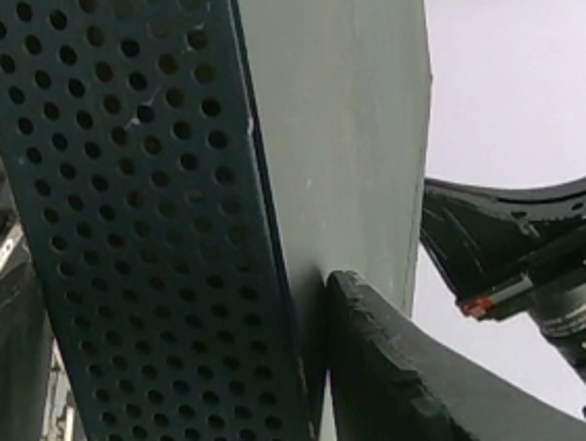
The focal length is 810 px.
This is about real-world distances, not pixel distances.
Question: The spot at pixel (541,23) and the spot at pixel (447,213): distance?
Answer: Roughly 57.4 cm.

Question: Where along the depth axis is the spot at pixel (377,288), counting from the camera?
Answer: Roughly 22.2 cm from the viewpoint.

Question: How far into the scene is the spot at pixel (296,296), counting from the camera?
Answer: Around 12.7 cm.

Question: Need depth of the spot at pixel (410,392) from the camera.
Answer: It's about 9.0 cm away.

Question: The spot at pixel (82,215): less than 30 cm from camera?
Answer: Yes

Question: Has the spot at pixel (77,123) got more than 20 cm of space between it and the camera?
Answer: No

